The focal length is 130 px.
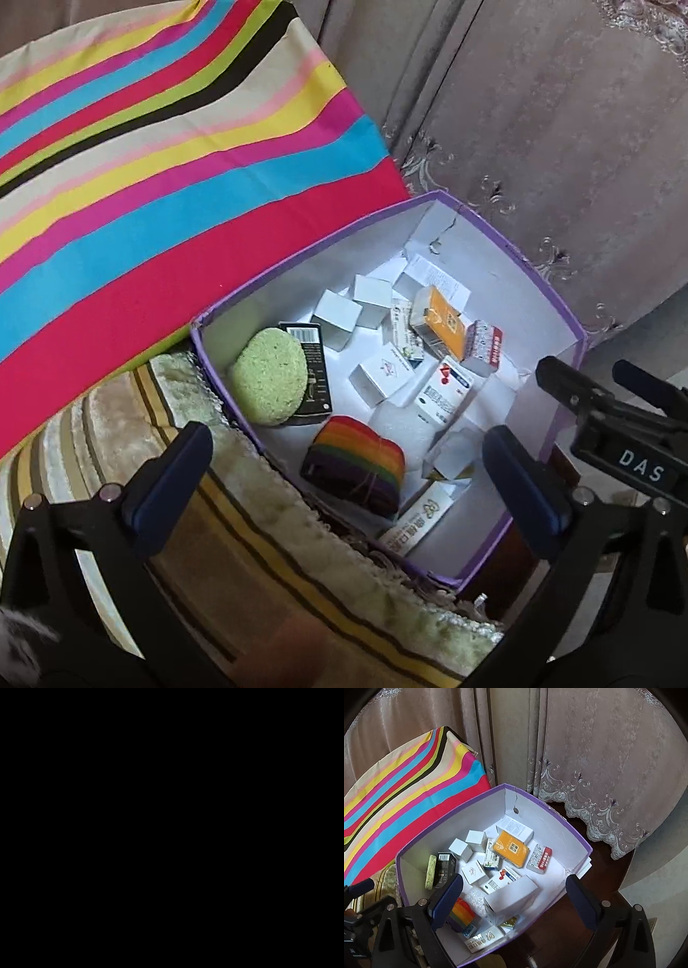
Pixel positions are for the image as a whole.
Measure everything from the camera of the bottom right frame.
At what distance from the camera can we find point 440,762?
37.6 centimetres

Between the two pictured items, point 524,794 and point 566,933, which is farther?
point 566,933

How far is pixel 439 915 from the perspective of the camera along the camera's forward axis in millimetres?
63

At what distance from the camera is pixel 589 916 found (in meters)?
0.061

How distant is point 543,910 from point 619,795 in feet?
2.421

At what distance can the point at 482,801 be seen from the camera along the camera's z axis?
0.284 metres

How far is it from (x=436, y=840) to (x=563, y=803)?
105.7cm

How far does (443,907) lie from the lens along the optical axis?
0.228ft

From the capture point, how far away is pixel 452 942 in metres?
0.164

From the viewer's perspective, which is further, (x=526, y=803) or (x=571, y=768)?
(x=571, y=768)

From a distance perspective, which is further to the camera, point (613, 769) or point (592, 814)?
point (592, 814)

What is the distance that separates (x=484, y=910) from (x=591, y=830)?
865mm

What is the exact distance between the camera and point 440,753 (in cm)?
36.7

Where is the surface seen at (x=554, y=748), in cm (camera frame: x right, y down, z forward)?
(25.6, -55.7, 68.4)

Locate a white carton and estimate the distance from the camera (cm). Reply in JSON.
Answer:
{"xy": [513, 895], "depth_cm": 19.3}

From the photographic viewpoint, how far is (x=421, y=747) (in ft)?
1.380

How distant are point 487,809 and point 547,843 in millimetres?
164

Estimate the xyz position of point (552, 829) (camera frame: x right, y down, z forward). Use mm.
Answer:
(80, -13, 266)
